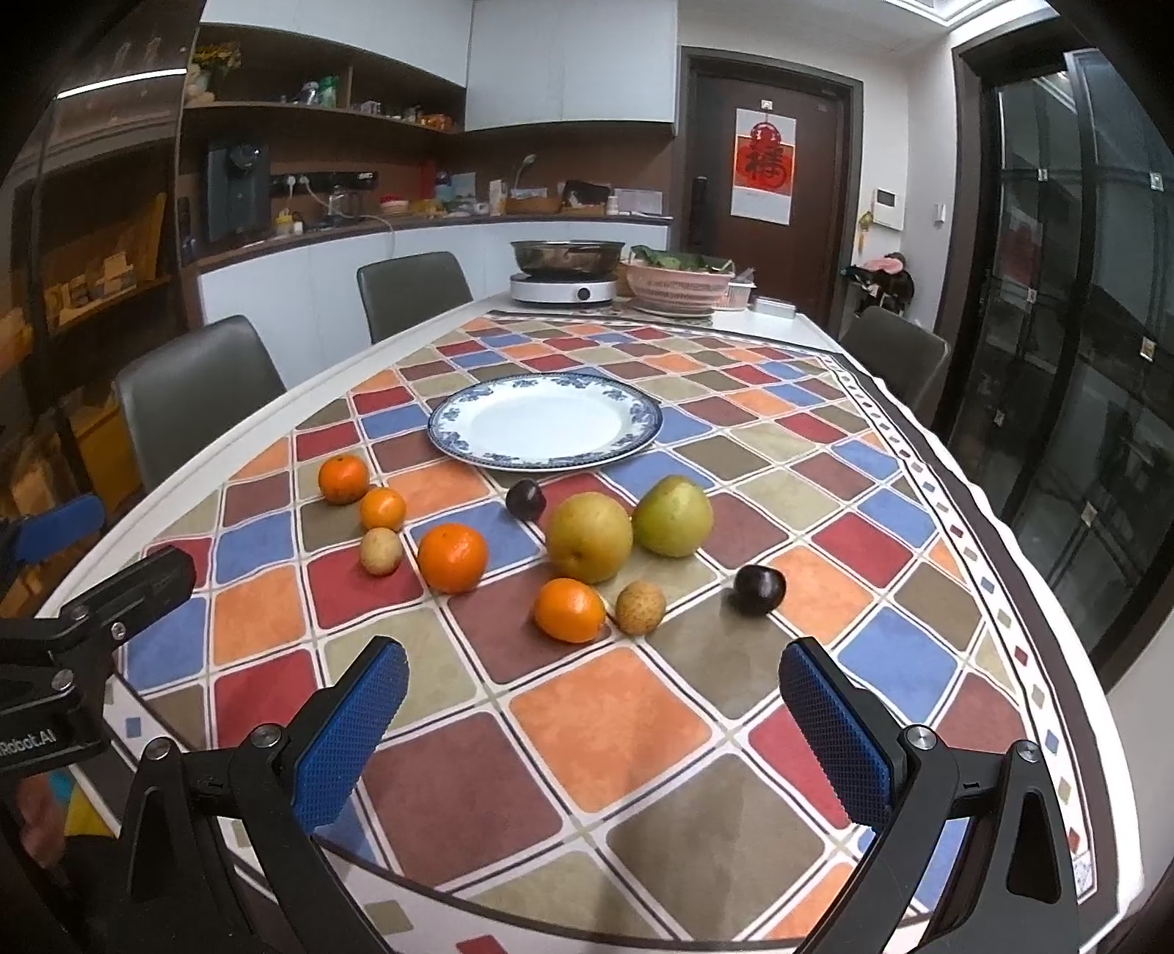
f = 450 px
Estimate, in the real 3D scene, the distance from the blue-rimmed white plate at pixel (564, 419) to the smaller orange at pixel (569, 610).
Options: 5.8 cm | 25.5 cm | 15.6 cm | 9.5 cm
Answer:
25.5 cm
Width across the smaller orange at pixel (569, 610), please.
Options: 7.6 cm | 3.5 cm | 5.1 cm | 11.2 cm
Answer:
3.5 cm
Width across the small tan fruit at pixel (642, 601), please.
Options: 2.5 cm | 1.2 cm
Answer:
2.5 cm
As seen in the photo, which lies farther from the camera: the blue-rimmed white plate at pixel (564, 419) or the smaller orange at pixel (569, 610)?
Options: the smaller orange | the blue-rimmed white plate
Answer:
the blue-rimmed white plate
